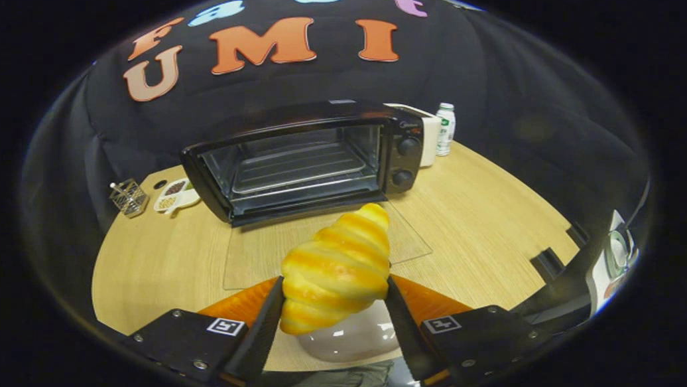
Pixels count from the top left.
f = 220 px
Is it the golden croissant @ <337, 270> or the black toaster oven @ <303, 160> that's closer to the camera? Reply in plain English.
Answer: The golden croissant.
So how far away from us is the wooden table @ <482, 224> in this picture? Report lengths in inches. Reply in plain English.
Answer: It's roughly 14.1 in from the lens.
the depth at the white dish @ <176, 195>? Report lengths in inches. Reply in plain English.
Answer: About 18.1 in.
Of the two, point <352, 173> and point <203, 125>, which is closest to the camera? Reply in plain English.
Answer: Point <352, 173> is closer to the camera.
Is point <445, 88> more remote from the camera than point <450, 197>?
Answer: yes
